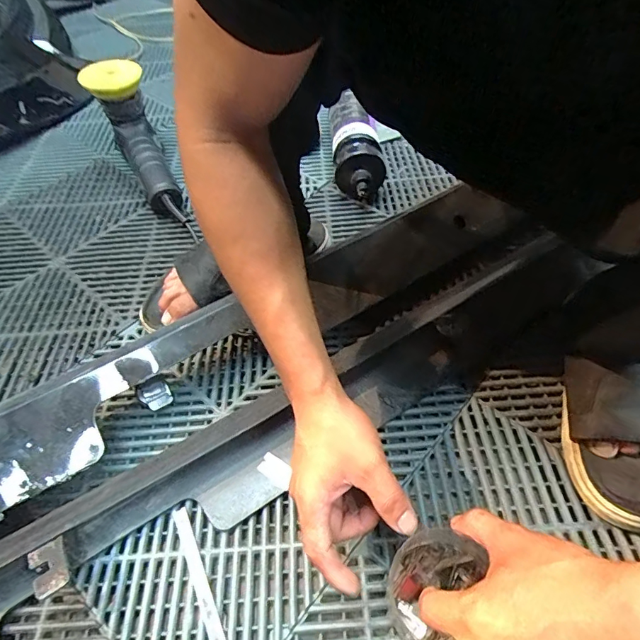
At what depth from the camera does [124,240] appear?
69.8 cm

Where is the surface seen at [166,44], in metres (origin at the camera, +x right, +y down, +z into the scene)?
(-0.423, -0.756, 1.216)

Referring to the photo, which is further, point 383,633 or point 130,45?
point 130,45

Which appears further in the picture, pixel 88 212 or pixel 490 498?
pixel 88 212

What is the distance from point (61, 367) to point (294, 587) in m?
0.39

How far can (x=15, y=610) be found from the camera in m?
0.39

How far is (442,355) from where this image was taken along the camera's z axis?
1.704 ft

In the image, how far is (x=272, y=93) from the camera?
30.6cm

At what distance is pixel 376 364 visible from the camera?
51.8 cm

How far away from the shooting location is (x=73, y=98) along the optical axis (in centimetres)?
88.1

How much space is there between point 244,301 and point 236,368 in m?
0.20

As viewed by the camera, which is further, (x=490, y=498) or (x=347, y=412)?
(x=490, y=498)

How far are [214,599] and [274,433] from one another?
0.15 metres

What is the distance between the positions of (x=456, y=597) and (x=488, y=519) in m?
0.06

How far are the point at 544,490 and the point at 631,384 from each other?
129 mm

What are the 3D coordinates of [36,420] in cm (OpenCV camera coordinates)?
(-27.4, 9.7, 42.8)

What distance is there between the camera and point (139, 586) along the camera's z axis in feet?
1.32

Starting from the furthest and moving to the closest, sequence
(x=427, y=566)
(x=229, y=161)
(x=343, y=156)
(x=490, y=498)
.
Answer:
1. (x=343, y=156)
2. (x=490, y=498)
3. (x=427, y=566)
4. (x=229, y=161)

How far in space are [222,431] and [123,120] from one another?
0.60 meters

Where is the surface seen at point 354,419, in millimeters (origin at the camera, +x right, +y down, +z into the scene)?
(27, 77, 344)

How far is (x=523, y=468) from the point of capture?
443 millimetres

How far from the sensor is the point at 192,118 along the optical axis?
1.052ft

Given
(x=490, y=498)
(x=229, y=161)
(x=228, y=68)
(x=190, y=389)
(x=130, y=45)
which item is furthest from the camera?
(x=130, y=45)
